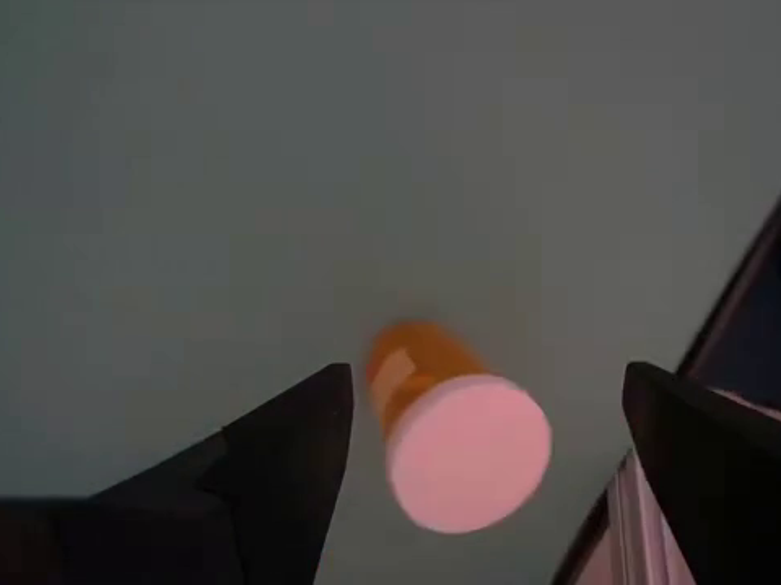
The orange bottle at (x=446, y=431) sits 4 cm from the gripper's fingertips.
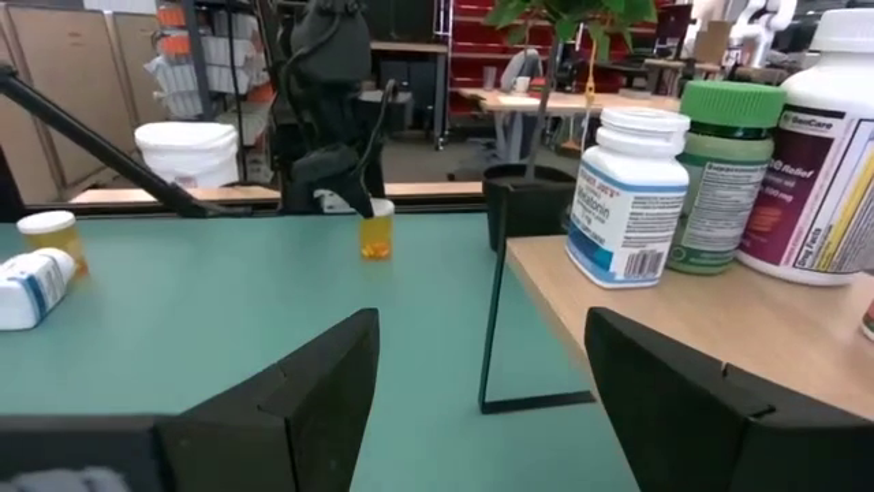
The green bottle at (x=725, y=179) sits 18 cm from the gripper's fingertips.
